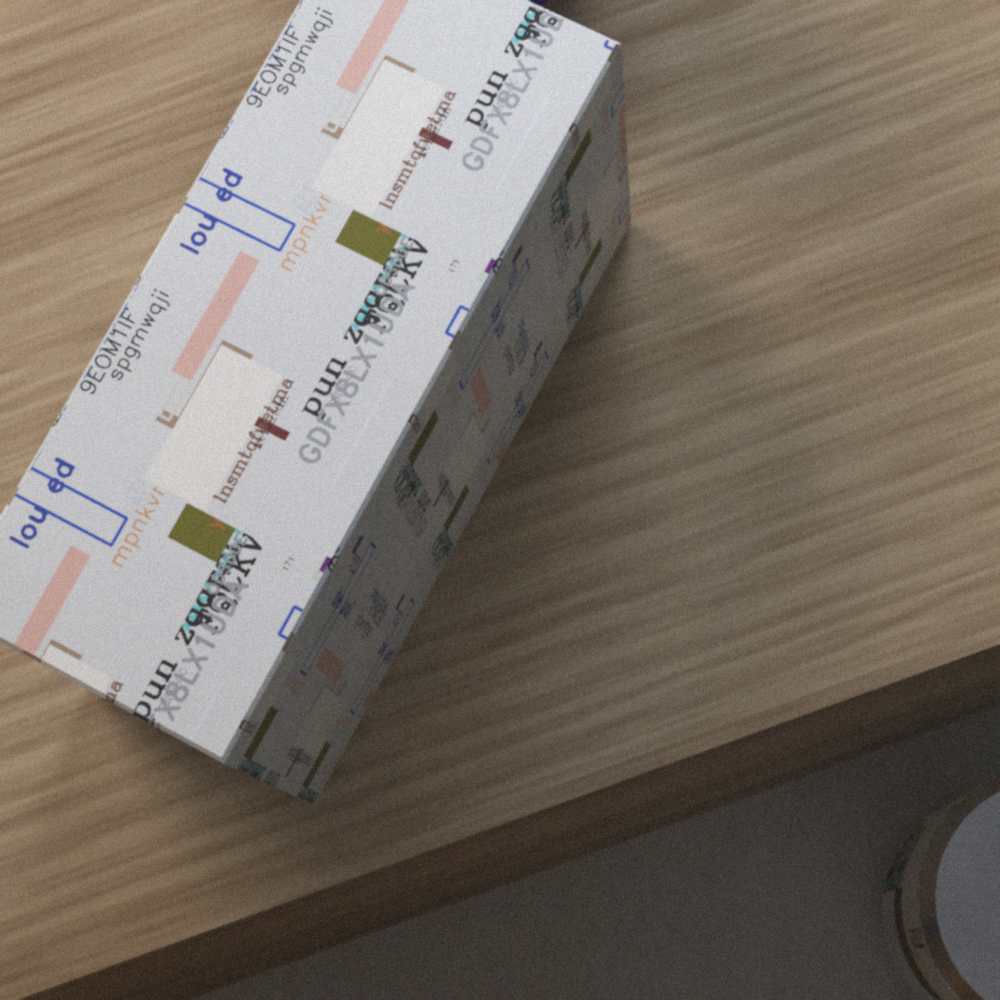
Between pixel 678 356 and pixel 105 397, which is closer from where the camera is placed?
pixel 105 397

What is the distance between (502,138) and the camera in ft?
1.326

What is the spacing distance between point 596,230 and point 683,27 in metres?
0.074

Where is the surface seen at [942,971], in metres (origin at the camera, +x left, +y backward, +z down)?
(-0.118, -0.566, 0.126)

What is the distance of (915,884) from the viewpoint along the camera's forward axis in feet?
1.906

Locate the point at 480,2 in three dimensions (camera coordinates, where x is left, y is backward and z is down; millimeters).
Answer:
(4, -411, -97)

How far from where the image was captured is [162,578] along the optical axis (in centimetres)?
39.1

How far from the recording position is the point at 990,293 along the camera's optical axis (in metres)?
0.494

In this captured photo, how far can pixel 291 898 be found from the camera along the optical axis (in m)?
0.477

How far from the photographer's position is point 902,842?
0.678 m

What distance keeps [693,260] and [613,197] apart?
3.9cm

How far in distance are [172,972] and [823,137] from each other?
0.890 ft

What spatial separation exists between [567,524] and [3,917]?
157mm

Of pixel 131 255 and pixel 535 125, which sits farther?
pixel 131 255

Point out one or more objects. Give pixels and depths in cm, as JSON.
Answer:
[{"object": "box", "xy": [320, 374], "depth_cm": 39.7}]

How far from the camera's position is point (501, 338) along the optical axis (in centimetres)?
43.2

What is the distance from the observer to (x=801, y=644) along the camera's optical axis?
1.575 feet

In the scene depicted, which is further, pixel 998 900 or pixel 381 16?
pixel 998 900
